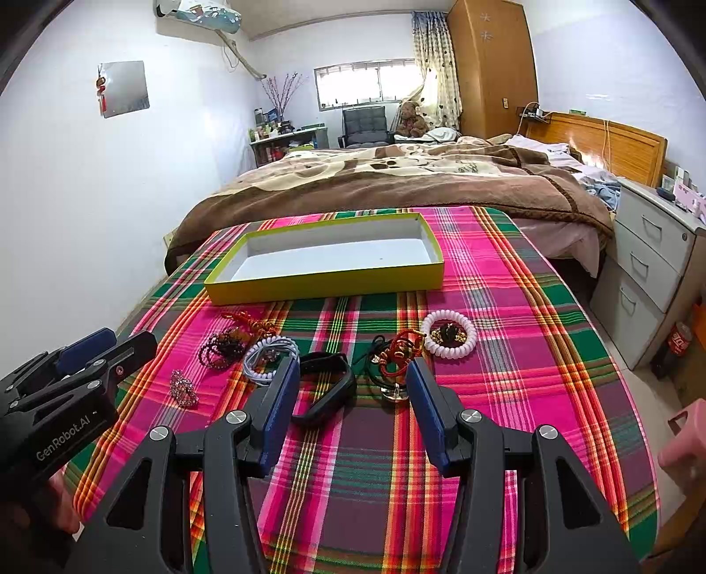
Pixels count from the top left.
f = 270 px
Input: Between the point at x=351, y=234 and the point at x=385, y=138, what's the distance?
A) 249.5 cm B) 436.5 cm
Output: A
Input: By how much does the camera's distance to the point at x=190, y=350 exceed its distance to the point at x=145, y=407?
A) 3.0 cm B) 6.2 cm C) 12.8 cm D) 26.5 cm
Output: B
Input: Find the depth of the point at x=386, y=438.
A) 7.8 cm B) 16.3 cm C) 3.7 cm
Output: B
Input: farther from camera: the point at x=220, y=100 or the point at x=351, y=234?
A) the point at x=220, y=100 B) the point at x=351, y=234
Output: A
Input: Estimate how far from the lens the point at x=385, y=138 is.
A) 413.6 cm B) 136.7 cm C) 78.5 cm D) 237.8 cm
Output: D
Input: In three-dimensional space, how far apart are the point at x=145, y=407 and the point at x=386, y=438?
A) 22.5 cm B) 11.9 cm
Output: A
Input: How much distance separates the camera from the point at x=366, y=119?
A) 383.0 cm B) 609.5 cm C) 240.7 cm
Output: C
